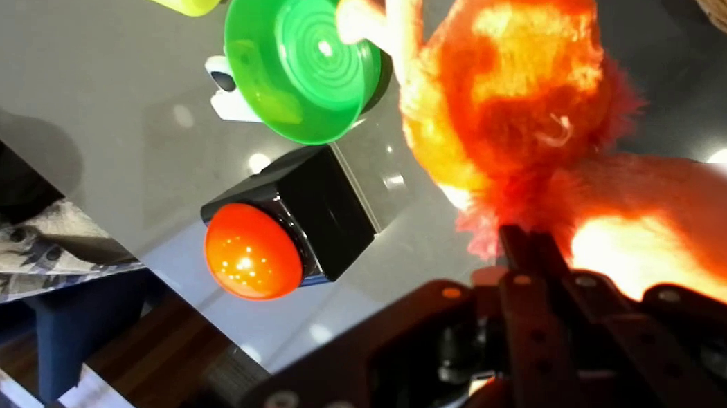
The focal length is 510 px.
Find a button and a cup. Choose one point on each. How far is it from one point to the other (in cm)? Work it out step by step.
Button: at (263, 246), depth ≈ 38.7 cm
Cup: at (280, 35), depth ≈ 40.1 cm
Offset in the image plane ≈ 16.6 cm
Depth offset = 40.1 - 38.7 = 1.4 cm
Distance = √(offset in the image plane² + depth offset²) = √(16.6² + 1.4²) = 16.7 cm
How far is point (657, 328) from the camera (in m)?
0.10
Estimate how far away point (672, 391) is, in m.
0.08
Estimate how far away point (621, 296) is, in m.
0.12
